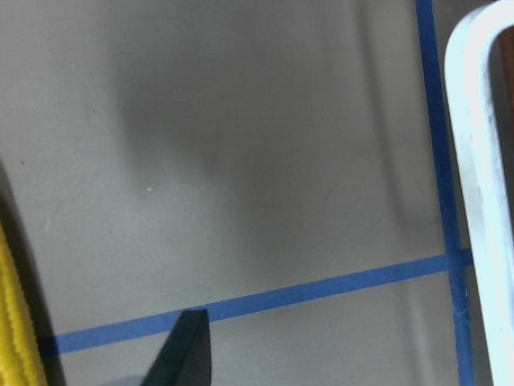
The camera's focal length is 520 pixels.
Input: The white handle located at column 474, row 35 is the target. Which way does the corn located at column 2, row 368 have to move in the image to reach it, right or left?
Output: right
Input: When the corn located at column 2, row 368 is moved to the white handle located at column 474, row 35, is the motion up or down in the image?
Output: up
Input: Say the robot moves its gripper 0.1 m forward in the direction it's pointing. Would the fingertips end up past where they'd be level with the corn located at column 2, row 368? Return a boolean.
Output: true
Input: Looking at the corn located at column 2, row 368, would the white handle located at column 474, row 35 have to come closer to the camera or go farther from it to end up there?
Output: farther
